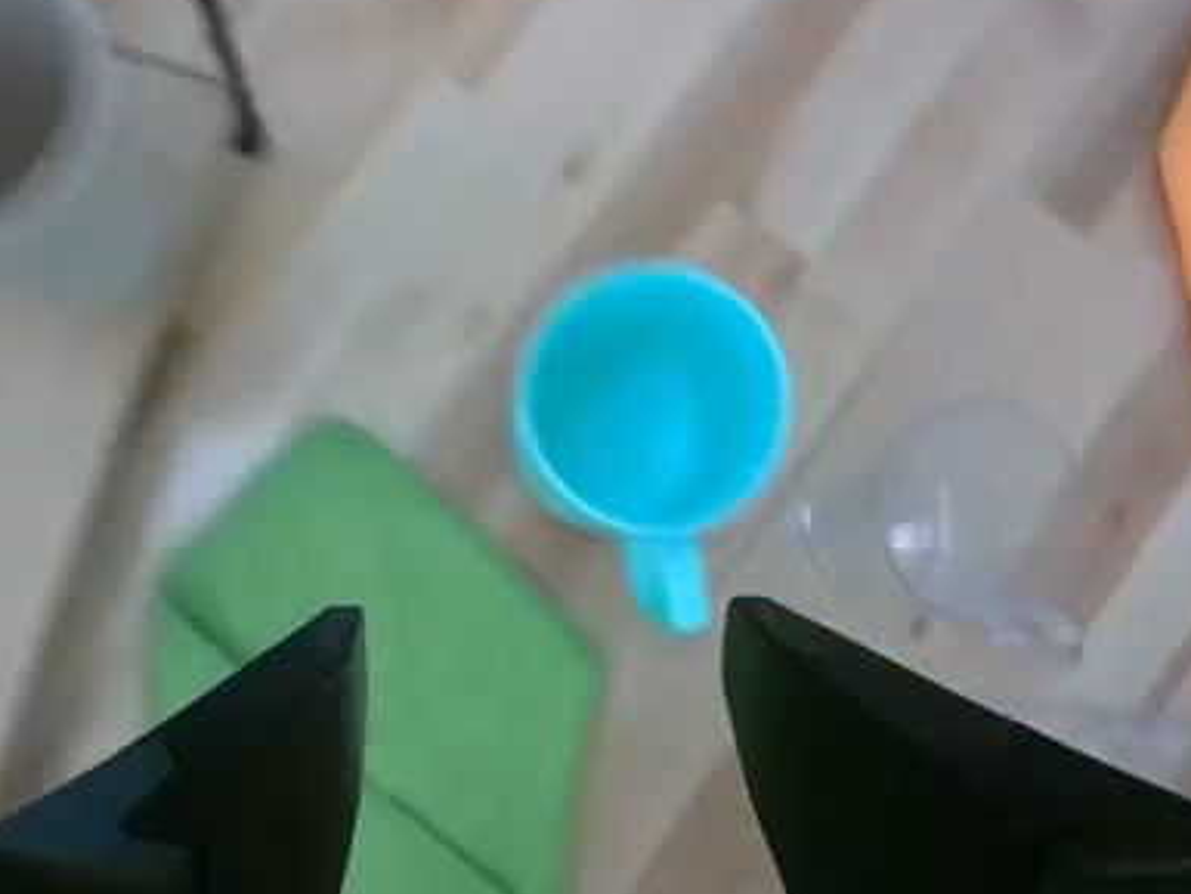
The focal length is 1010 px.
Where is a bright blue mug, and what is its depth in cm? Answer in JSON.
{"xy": [657, 372], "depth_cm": 38.1}
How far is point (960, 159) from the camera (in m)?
0.422
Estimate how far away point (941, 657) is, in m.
0.401
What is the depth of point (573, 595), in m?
0.400
